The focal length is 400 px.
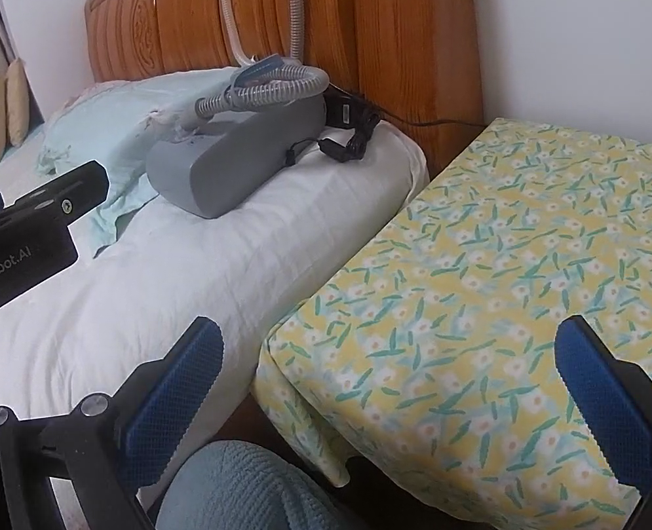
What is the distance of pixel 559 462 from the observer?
0.231m

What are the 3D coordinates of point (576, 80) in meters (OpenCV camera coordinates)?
(0.380, -0.277, 0.484)

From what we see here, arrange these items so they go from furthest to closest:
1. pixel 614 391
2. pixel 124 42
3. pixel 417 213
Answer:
pixel 124 42 → pixel 417 213 → pixel 614 391

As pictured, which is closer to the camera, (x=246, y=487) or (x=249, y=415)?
(x=246, y=487)

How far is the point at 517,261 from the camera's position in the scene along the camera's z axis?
1.247 ft

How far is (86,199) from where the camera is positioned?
0.455 feet

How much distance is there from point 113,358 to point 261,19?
1.901ft

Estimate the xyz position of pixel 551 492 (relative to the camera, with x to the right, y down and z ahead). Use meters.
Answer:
(0.147, 0.168, 0.219)

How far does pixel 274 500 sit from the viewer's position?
13.14 inches

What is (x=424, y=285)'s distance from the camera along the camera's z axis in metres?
0.393

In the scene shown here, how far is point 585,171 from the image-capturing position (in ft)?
1.445

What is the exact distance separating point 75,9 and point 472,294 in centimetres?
204.7

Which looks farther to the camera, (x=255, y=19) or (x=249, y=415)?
(x=255, y=19)

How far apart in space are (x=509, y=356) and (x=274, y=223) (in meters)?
0.282

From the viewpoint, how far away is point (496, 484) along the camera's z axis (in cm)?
24.5

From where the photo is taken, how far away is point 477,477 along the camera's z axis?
25.6 centimetres

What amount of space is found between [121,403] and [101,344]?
1.185 feet

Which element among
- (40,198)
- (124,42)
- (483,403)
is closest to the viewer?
(40,198)

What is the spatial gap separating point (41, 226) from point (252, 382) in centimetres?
34.0

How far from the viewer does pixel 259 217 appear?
461mm

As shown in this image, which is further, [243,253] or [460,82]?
[460,82]

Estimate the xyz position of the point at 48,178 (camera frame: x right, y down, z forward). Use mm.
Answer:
(-772, -197, 898)

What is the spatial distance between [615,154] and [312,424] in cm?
52.5
